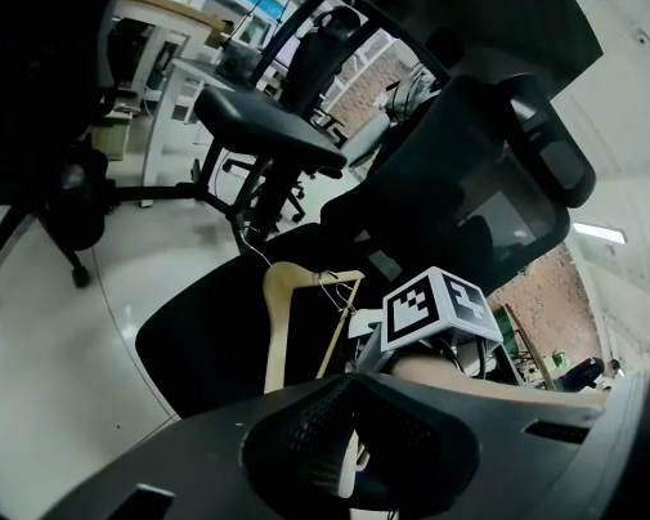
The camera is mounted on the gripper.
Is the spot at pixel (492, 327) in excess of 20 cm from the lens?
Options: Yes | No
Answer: No
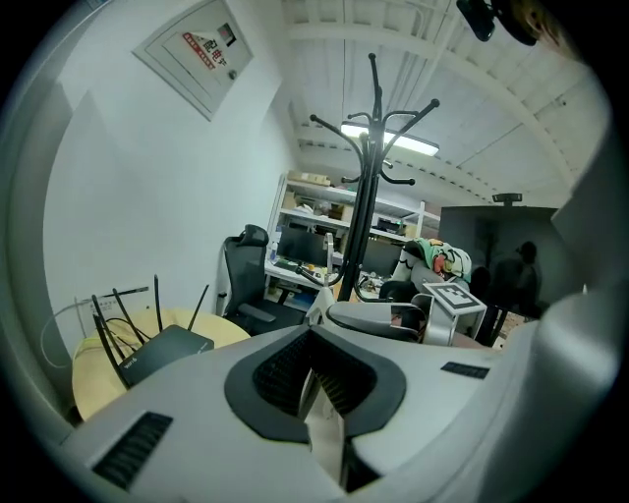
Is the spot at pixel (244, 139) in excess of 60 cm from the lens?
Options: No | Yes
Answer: Yes
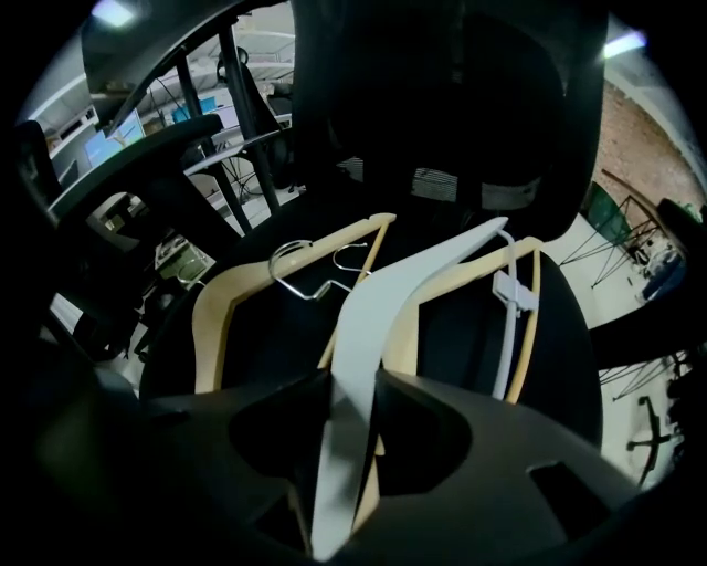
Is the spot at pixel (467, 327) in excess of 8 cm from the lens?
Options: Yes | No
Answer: Yes
